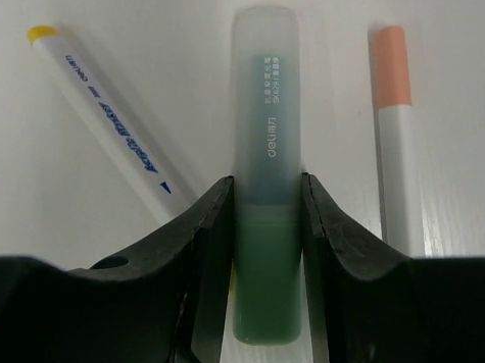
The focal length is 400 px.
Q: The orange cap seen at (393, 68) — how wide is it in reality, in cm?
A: I'd say 1.2 centimeters.
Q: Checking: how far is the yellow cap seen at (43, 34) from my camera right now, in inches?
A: 5.9 inches from the camera.
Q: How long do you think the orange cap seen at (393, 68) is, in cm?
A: About 2.9 centimeters.
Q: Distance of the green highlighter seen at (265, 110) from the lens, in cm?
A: Close to 13.8 centimeters.
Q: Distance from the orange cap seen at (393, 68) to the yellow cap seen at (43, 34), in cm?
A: About 13.1 centimeters, straight-line.
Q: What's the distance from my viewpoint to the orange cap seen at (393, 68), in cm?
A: The camera is 14.7 centimeters from the orange cap seen at (393, 68).
